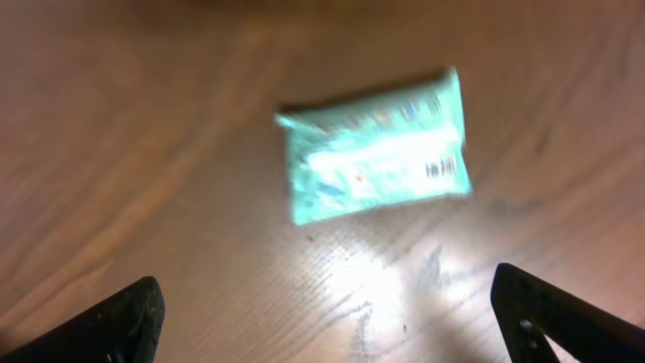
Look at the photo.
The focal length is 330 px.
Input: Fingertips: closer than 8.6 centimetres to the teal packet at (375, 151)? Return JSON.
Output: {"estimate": false}
